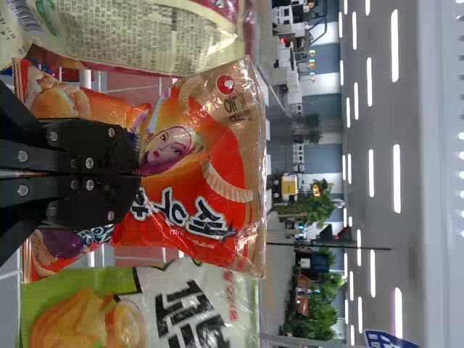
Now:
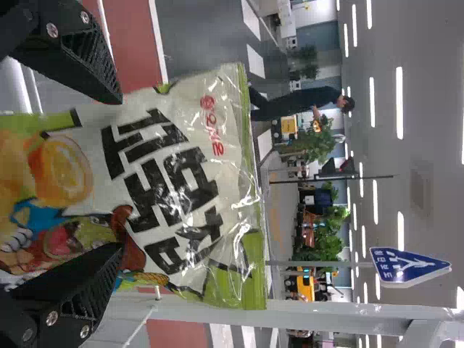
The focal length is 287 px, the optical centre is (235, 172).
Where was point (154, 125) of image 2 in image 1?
[191, 295]
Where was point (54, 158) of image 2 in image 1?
[122, 319]
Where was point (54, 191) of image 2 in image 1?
[119, 344]
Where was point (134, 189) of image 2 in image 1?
[174, 347]
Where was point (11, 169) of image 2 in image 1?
[92, 325]
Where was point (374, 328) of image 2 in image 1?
out of view
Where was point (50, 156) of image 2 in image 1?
[119, 317]
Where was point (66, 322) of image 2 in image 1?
on the gripper
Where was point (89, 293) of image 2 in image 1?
out of view
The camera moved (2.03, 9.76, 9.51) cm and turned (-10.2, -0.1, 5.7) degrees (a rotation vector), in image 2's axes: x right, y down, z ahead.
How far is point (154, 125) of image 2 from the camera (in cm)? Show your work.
Match in image 1: (191, 295)
Lens distortion: small
Corrected for the turn = (191, 295) rotated by (10.2, 0.1, -5.7) degrees = (203, 242)
Shift in y = 242 - 125 = 117 px
Pixels from centre = 242 - 172 = 70 px
Depth = (focal length · move down - pixels from centre · move ahead) / shift = (287 · 9.76 - 70 · 9.51) / 117 = (2801.12 - 665.7) / 117 = 2135.42 / 117 = 18.3 cm
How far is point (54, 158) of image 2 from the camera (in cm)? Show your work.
Match in image 1: (122, 319)
Lens distortion: small
Corrected for the turn = (122, 319) rotated by (10.2, 0.1, -5.7) degrees = (142, 269)
Shift in y = 269 - 158 = 111 px
Pixels from centre = 269 - 172 = 97 px
Depth = (focal length · move down - pixels from centre · move ahead) / shift = (287 · 9.76 - 97 · 9.51) / 111 = (2801.12 - 922.47) / 111 = 1878.65 / 111 = 16.9 cm
